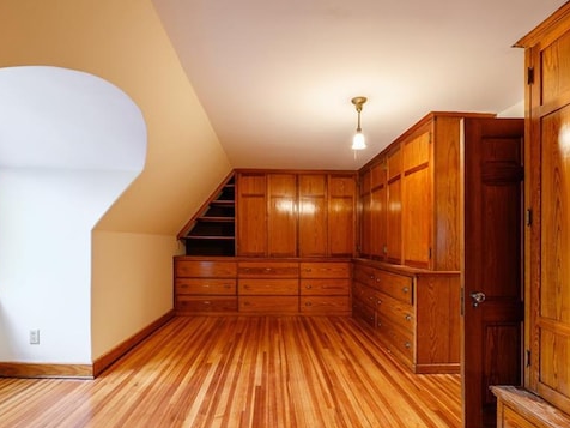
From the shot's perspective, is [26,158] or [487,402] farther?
[26,158]

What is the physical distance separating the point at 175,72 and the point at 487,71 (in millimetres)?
2038

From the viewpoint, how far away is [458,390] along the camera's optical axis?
7.92ft

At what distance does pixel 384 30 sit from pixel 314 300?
3749 mm

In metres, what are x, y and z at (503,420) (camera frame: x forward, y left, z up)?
(1.70, -1.18, -1.12)

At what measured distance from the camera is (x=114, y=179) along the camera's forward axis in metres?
2.61

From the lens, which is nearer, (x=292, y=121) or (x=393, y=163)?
(x=292, y=121)

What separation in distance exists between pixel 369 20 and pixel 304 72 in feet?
1.81

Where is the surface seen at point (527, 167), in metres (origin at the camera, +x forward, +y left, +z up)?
(1.77, -1.32, 0.25)

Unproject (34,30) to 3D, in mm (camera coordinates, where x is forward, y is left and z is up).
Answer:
(1358, 1089, 789)

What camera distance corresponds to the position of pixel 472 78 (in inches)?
88.1

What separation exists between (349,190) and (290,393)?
336 centimetres

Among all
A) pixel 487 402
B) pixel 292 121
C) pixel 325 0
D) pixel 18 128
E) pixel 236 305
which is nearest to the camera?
pixel 325 0

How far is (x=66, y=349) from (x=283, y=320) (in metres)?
2.66

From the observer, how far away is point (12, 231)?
2571mm

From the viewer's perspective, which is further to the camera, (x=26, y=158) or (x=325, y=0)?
(x=26, y=158)

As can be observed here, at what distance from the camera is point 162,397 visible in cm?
221

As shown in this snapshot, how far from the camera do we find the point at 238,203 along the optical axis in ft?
16.0

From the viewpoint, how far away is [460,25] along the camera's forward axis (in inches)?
66.1

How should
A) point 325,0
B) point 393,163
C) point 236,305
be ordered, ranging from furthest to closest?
point 236,305 → point 393,163 → point 325,0

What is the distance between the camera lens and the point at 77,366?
8.20 ft

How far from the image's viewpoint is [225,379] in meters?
2.51

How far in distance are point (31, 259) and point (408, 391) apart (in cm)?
324
